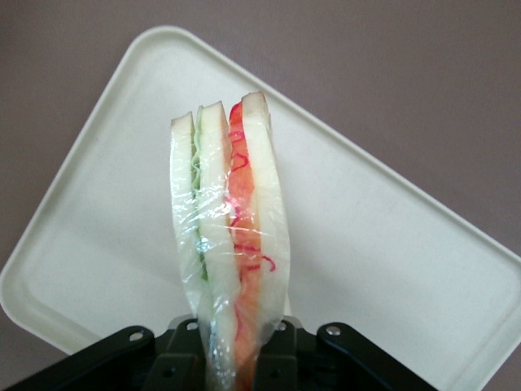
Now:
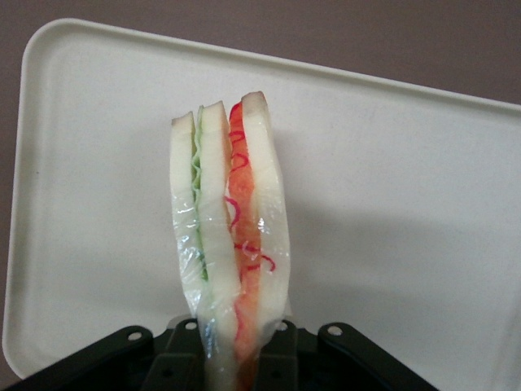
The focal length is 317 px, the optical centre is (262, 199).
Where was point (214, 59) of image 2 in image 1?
[287, 110]
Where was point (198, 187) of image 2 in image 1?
moved
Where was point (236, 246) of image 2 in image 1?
moved
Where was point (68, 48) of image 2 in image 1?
[169, 51]
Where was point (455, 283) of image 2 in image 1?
[405, 361]
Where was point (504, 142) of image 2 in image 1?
[482, 265]
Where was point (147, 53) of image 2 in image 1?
[234, 83]
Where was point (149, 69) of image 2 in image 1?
[230, 96]
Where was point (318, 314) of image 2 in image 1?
hidden
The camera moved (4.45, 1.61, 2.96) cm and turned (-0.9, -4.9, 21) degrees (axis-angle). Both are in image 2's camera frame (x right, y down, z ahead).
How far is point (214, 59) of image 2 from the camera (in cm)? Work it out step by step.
Same point in image 1: (287, 110)
Lens distortion: small
Corrected for the turn = (287, 110) rotated by (0.9, 4.9, -21) degrees = (279, 96)
Disparity in x = 279 - 214 = 65 px
Pixels from centre = 279 - 262 = 17 px
Depth = (focal length * move right - pixels from centre * move ahead) / disparity = (317 * 4.45 - 17 * 2.96) / 65 = (1410.65 - 50.32) / 65 = 1360.33 / 65 = 20.9 cm
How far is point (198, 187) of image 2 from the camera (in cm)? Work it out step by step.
Same point in image 1: it moved, so can't triangulate
Depth: about 11.7 cm
